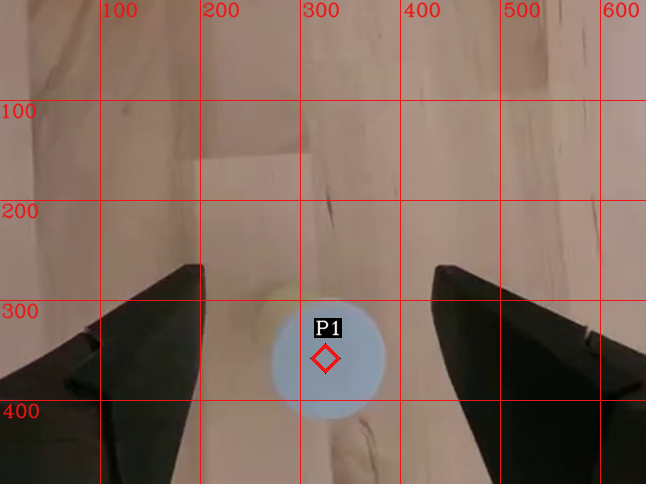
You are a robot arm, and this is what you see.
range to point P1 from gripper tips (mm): 19
